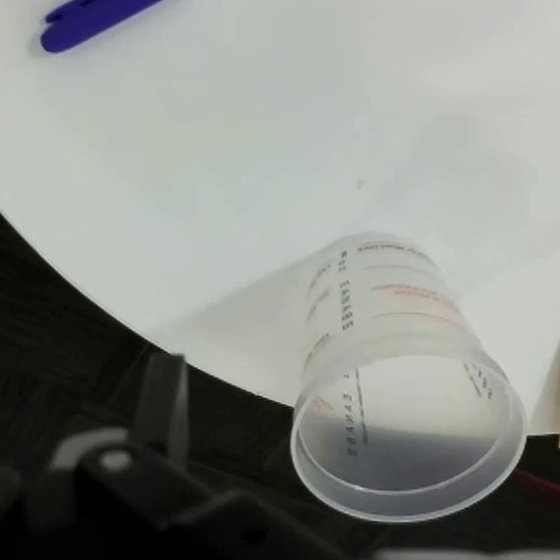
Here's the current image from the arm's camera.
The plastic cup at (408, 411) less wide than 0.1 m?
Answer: yes
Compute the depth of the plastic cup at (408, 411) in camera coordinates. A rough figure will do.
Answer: Its depth is about 36 cm.
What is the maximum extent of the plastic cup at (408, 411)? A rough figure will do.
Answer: About 12 cm.
